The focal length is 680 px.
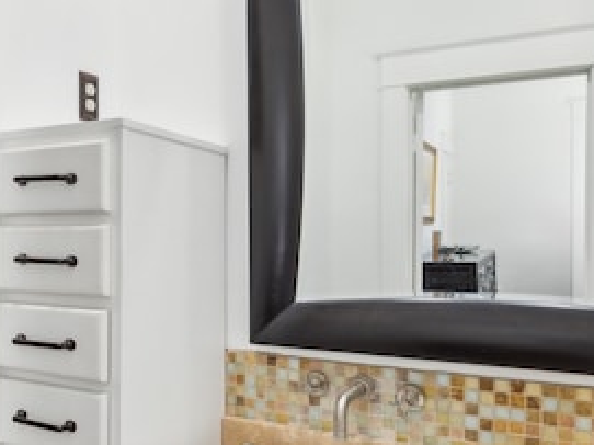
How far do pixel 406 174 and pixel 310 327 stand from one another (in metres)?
0.38

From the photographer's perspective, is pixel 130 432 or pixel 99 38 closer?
pixel 130 432

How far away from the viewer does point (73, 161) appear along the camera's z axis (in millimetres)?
1225

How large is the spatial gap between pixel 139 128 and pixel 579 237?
0.84 meters

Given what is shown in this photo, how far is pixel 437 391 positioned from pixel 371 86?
64 centimetres

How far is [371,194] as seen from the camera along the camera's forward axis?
1.53 m

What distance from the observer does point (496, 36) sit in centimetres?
144

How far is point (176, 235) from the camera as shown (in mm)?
1393

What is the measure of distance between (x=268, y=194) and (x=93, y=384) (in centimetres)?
58

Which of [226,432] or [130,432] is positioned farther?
[226,432]

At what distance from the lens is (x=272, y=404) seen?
1550mm

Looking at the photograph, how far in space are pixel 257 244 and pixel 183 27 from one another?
0.56 metres

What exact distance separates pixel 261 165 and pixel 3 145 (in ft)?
1.85

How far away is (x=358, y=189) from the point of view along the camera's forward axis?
153cm

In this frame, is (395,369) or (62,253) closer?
(62,253)

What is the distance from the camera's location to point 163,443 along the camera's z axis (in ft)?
4.41

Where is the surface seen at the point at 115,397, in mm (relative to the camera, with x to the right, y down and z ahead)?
(-334, 322, 1208)

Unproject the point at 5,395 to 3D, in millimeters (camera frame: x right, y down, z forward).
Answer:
(-579, 347, 1272)

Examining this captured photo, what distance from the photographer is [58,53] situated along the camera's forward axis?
1.46 m

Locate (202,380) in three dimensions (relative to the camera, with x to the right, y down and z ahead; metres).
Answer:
(-0.21, 0.35, 1.49)

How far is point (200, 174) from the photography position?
4.92ft
